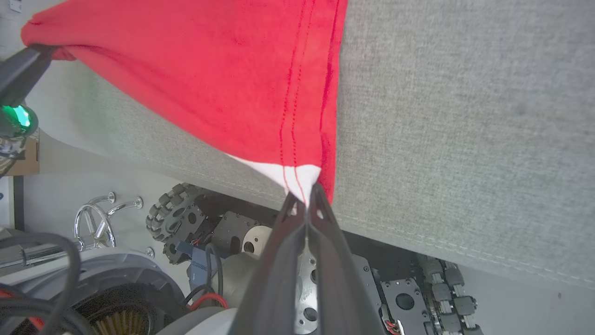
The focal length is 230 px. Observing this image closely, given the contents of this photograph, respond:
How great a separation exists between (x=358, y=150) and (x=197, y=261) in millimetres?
464

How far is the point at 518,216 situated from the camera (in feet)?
0.381

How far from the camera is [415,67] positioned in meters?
0.114

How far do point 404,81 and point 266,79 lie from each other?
81 millimetres

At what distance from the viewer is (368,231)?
0.159m

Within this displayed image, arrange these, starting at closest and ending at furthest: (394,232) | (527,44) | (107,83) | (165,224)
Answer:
(527,44)
(394,232)
(107,83)
(165,224)

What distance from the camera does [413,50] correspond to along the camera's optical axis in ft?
0.371

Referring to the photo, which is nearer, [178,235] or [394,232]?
[394,232]

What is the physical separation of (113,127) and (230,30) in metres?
0.193

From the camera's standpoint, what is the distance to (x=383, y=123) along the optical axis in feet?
0.418

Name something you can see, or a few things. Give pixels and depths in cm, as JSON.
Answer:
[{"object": "garment", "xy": [223, 79], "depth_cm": 15.8}]

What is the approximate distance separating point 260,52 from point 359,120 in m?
0.075

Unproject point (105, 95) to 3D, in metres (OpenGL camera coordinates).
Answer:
(-0.202, 0.075, -0.234)

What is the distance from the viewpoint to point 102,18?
0.584ft

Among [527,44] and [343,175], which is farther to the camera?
[343,175]

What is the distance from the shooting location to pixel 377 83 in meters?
0.123

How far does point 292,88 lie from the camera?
138 millimetres

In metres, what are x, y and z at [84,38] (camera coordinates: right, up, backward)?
(-0.181, 0.109, -0.185)
